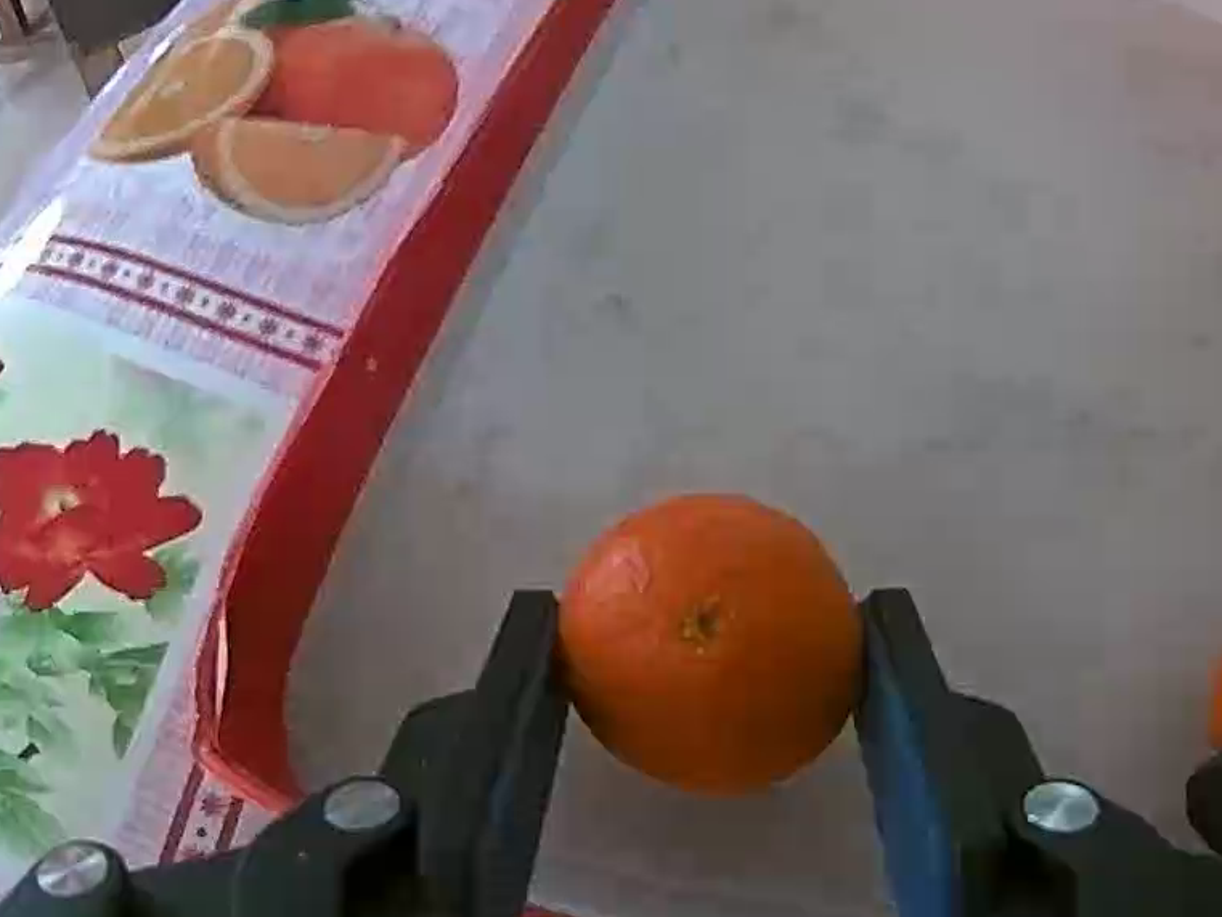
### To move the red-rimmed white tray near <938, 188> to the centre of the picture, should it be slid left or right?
left

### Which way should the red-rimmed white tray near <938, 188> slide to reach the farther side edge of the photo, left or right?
left

